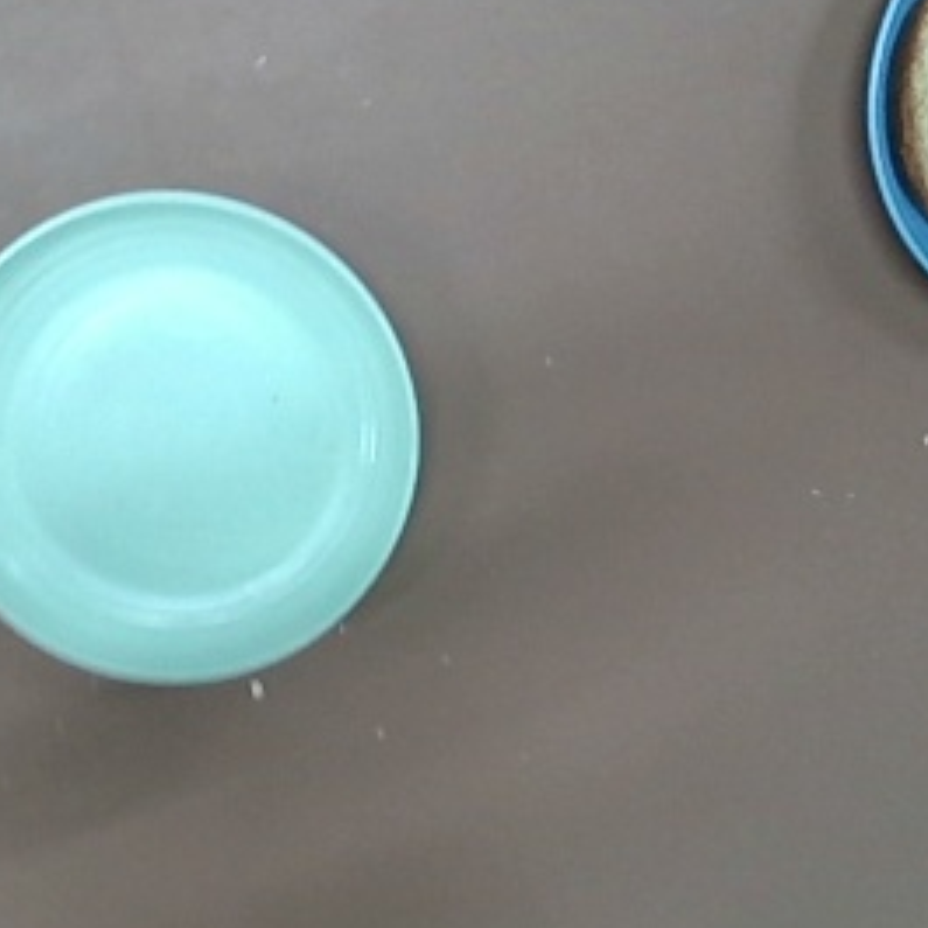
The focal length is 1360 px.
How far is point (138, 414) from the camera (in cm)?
55.8
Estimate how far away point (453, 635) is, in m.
0.59
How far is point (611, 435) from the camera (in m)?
0.58
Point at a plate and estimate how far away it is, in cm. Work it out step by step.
Pixel: (166, 393)
Endpoints: (169, 194), (169, 681)
Size in the image = 681 - 194 = 487 px
Real size ≈ 20.0 cm
Depth = focal length × real size / size in the image = 1360 × 20.0 / 487 = 55.9 cm
